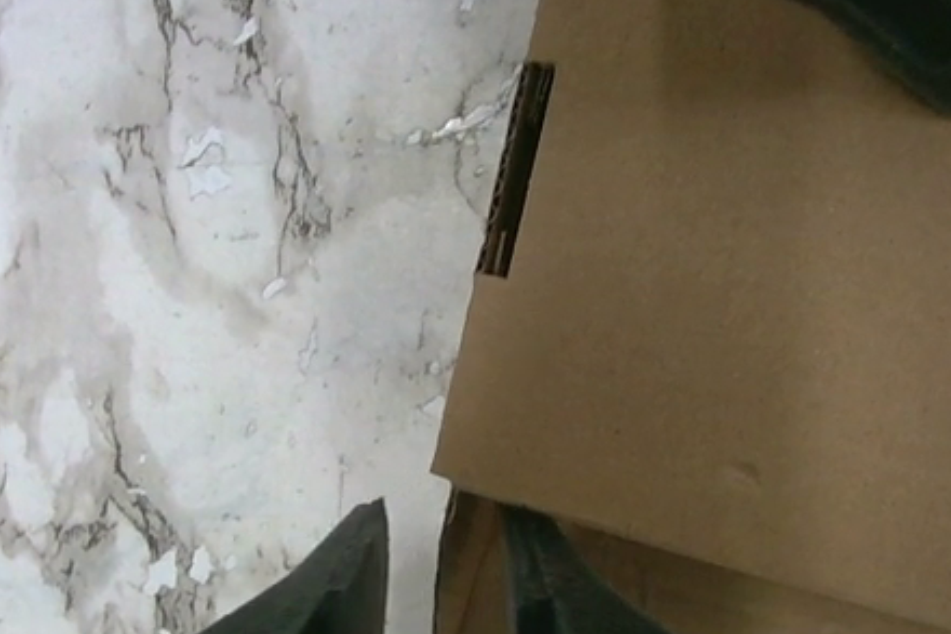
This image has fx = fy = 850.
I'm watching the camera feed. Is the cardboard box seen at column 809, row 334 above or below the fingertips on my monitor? above
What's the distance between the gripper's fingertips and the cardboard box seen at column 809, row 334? 2.7 in
